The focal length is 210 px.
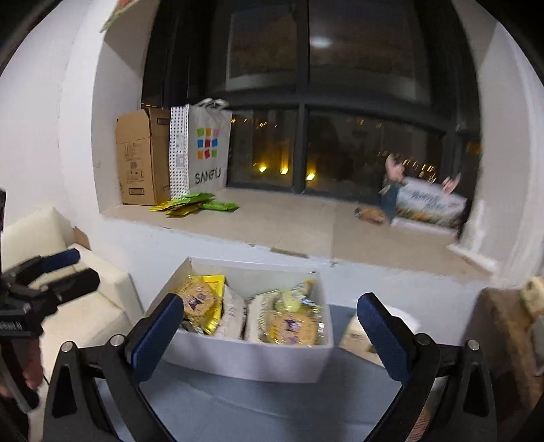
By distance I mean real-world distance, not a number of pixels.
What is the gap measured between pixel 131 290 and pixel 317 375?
82.9 centimetres

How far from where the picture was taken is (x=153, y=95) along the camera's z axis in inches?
33.05

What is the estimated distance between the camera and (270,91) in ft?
2.586

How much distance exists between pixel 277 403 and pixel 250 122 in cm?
104.8

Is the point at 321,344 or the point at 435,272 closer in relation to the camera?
the point at 321,344

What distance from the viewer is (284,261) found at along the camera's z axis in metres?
0.471

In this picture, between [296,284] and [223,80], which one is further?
[223,80]

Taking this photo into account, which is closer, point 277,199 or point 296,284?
point 296,284

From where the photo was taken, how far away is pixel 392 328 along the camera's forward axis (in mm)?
73

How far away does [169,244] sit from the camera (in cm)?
57.4

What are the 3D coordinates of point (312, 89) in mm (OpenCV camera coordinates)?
(193, -631, 729)

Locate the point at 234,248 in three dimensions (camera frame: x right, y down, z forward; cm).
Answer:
(-8.0, 3.3, 50.3)

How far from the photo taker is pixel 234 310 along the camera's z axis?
35.9cm

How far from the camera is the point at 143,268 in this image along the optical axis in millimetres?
678

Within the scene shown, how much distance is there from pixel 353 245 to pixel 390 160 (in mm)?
498

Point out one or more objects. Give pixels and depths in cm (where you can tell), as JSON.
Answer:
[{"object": "green packets", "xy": [193, 204], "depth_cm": 68.0}, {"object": "window ledge", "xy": [299, 224]}]

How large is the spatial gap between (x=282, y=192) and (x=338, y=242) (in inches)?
20.18

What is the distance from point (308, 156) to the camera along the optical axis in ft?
2.928
